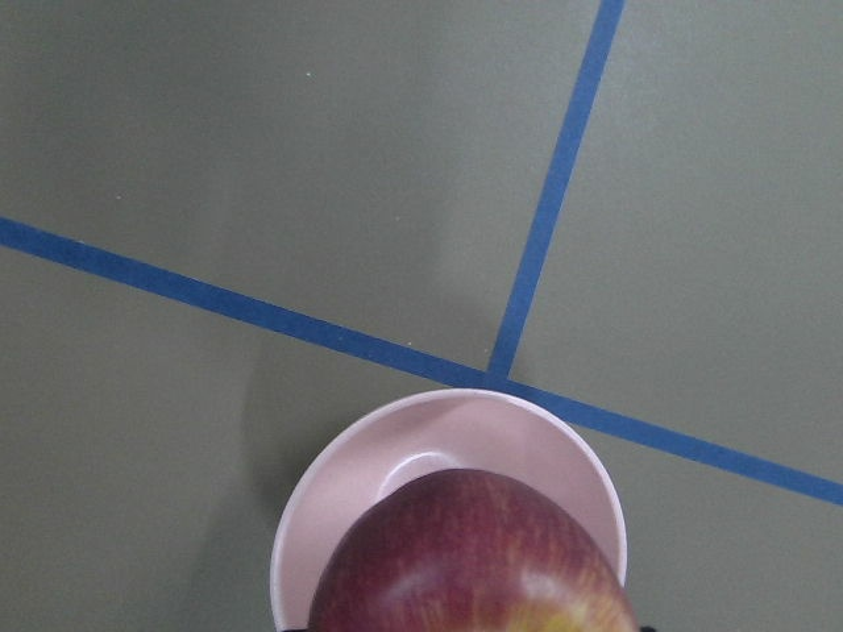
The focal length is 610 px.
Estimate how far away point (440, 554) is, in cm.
14.0
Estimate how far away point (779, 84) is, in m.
0.27
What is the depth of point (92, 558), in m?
0.24
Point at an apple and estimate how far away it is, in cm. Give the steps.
Location: (464, 552)
Edge pixels: (336, 550), (598, 550)
Span in pixels = 598 - 336 = 262 px
True span ≈ 6.5 cm
Depth = focal length × true span / span in pixels = 610 × 6.5 / 262 = 15.1 cm
